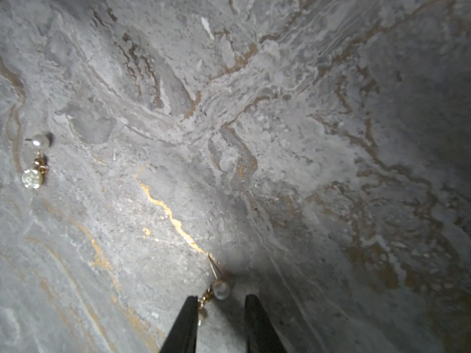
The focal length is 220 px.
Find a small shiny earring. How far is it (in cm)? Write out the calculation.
Pixel: (32, 178)
Edges: (33, 188), (38, 134)
Span in the image = sqrt((38 - 33)^2 + (188 - 134)^2) = 54 px
True span: about 2.9 cm
Depth = focal length * true span / span in the image = 220 * 2.9 / 54 = 11.8 cm
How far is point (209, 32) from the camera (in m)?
0.11
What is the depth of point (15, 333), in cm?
13.4
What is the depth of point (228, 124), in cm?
10.5
